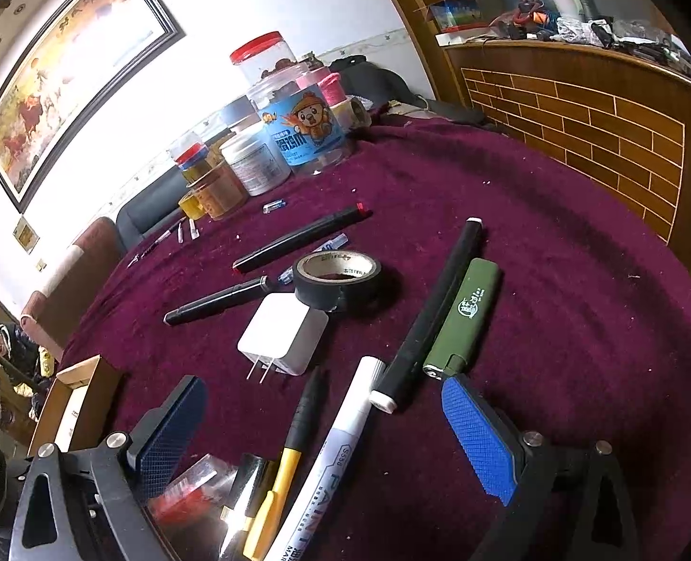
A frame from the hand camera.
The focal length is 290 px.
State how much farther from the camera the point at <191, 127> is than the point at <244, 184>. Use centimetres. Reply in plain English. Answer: Around 90.2 centimeters deeper.
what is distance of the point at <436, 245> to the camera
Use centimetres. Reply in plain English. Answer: I'd estimate 20.5 centimeters.
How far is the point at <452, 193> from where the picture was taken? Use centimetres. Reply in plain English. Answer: It's roughly 24.3 centimeters from the lens.
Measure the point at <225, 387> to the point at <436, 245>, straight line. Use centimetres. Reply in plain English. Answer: About 18.3 centimeters.
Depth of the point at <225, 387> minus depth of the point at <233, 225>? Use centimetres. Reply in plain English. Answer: That's about -21.4 centimeters.
